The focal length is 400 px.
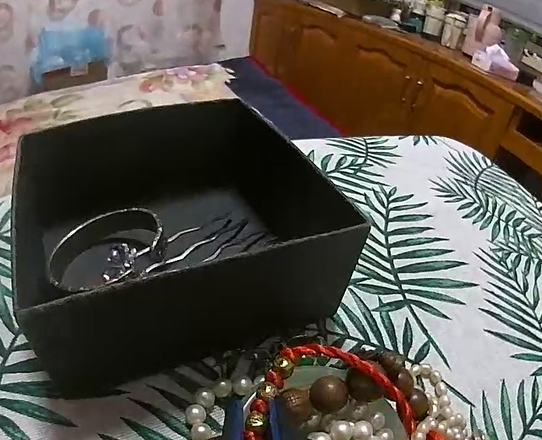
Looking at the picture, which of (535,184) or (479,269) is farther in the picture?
(535,184)

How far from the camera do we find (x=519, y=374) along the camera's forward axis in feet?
0.569

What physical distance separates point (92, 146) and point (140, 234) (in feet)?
0.186

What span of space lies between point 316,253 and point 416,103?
1.409 meters

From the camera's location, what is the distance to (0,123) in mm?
938

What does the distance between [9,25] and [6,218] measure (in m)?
1.838

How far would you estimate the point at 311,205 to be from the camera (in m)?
0.184

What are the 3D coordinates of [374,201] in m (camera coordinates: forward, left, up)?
(0.273, -0.071, 0.014)

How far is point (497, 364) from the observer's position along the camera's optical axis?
0.177 metres

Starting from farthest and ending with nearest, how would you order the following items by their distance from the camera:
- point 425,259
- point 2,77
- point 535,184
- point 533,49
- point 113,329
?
point 2,77 > point 533,49 > point 535,184 > point 425,259 > point 113,329

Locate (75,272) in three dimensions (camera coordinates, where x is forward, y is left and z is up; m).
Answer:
(0.179, 0.095, -0.022)

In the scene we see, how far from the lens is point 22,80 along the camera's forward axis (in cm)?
158.7

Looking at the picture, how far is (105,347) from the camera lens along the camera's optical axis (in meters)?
0.120

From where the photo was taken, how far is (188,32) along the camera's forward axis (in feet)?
6.279

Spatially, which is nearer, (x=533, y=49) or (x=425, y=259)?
(x=425, y=259)

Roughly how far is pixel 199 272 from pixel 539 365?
7.67 inches

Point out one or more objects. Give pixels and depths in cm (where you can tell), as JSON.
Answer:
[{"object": "black open box", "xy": [185, 283], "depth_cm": 12.1}, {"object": "wooden cabinet", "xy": [420, 74], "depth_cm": 133.5}, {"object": "silver bangle", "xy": [104, 247]}, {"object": "red cord bracelet", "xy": [342, 358]}]

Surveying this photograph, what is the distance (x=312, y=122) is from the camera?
1.081 meters
